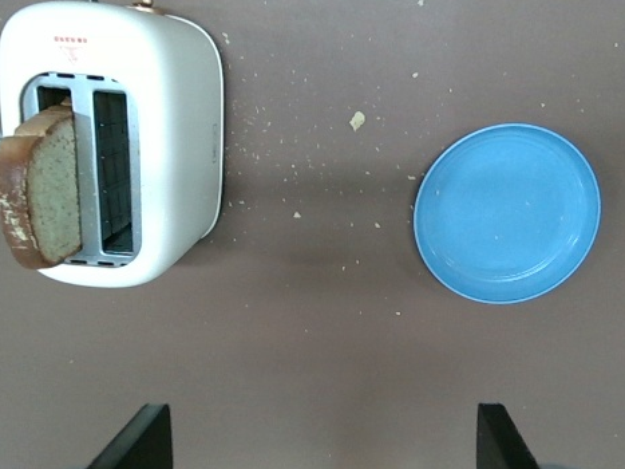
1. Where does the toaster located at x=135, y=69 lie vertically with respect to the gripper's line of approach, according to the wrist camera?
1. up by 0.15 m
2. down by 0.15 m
1.
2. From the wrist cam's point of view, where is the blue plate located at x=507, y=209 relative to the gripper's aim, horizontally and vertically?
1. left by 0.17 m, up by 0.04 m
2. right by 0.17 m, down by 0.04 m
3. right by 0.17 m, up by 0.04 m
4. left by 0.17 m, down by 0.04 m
3.
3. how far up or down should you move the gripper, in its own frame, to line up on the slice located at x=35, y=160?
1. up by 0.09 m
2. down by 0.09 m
1.
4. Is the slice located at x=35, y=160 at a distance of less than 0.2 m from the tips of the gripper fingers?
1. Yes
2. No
2.
